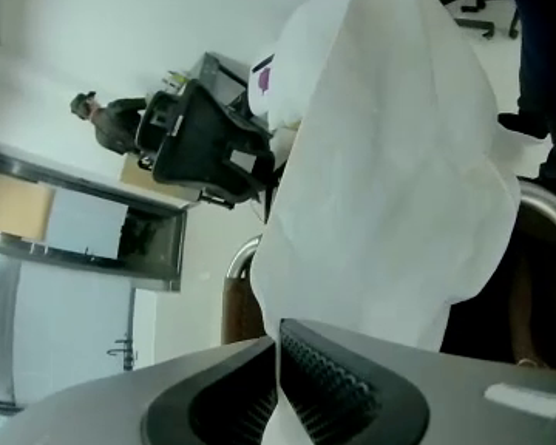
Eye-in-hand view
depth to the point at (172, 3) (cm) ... 118.5
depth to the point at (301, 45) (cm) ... 66.1
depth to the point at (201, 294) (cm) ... 222.9
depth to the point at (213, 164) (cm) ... 118.4
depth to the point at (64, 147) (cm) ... 175.9
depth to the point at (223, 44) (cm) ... 157.0
